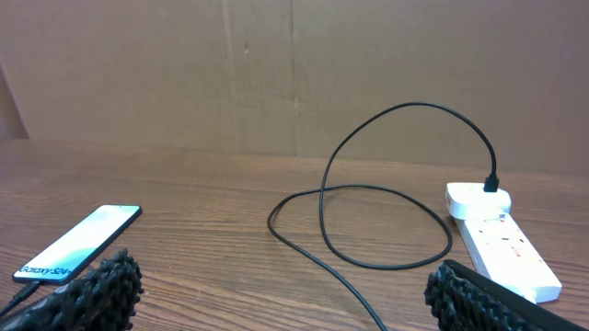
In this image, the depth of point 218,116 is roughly 27in.
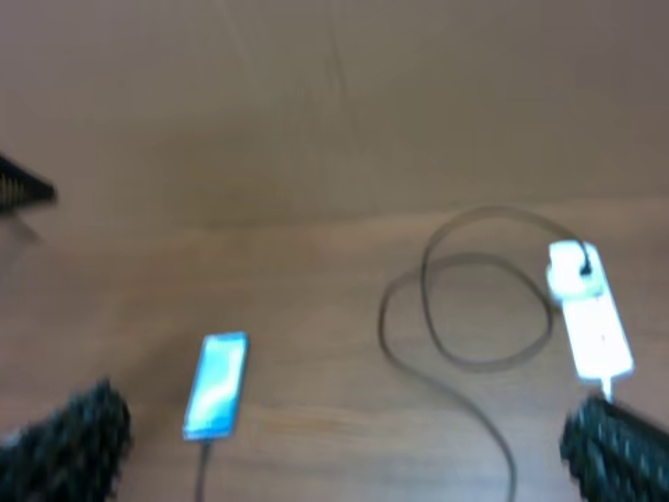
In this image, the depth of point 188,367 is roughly 29in.
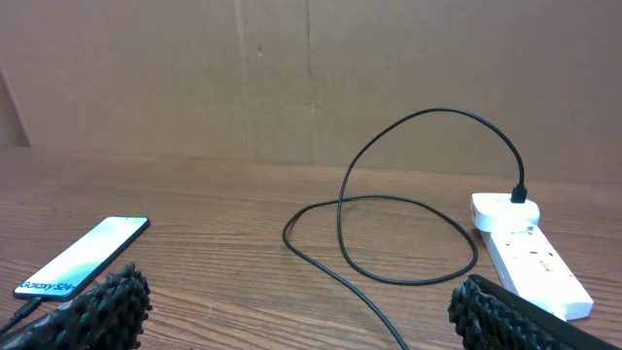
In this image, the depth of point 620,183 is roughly 21in.
